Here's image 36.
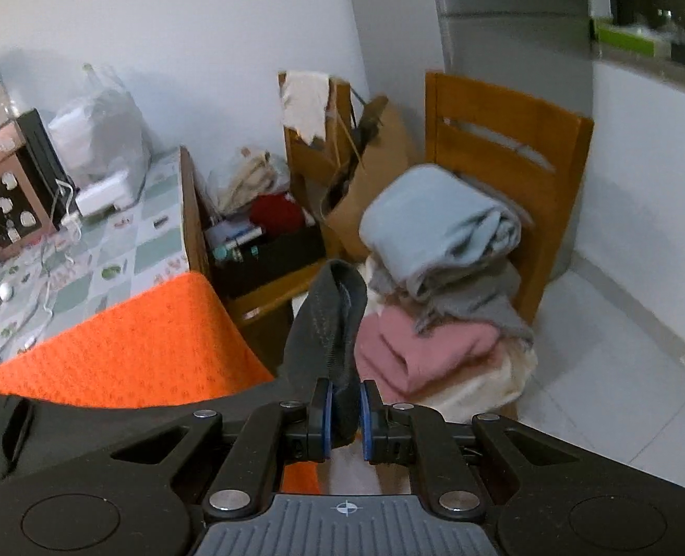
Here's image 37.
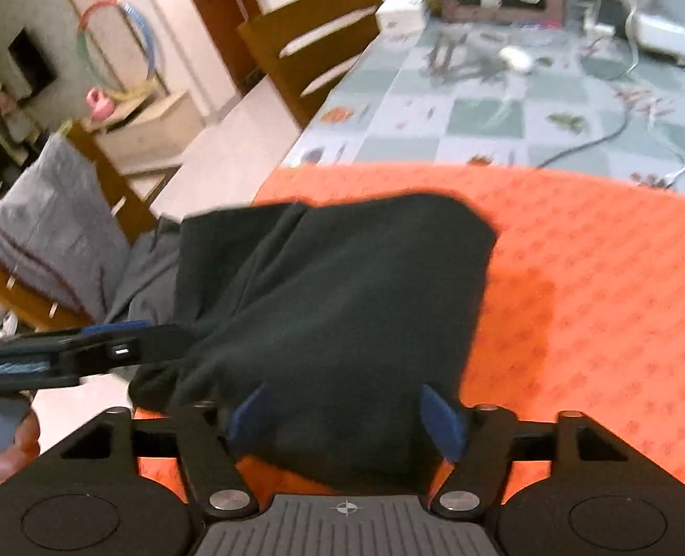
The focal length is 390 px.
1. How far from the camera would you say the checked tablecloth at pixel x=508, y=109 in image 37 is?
It's roughly 0.444 m from the lens.
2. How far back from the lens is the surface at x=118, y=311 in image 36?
Maybe 0.519 m.
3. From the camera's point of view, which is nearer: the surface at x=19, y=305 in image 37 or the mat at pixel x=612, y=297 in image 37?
The nearer one is the mat at pixel x=612, y=297 in image 37.
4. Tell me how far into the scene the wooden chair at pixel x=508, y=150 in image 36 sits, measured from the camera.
Its depth is about 0.665 m.
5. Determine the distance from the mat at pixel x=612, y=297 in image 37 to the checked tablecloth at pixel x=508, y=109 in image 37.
Approximately 0.301 m.
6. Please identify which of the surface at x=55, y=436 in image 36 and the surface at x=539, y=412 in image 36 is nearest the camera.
The surface at x=55, y=436 in image 36, I think.
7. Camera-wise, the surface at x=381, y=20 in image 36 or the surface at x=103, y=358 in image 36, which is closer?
The surface at x=103, y=358 in image 36 is nearer the lens.
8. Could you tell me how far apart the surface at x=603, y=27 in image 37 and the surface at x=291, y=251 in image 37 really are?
0.761 m
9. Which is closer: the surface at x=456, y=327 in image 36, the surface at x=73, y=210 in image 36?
The surface at x=456, y=327 in image 36 is closest.
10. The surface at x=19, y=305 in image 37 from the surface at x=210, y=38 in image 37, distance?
Just about 2.523 m.
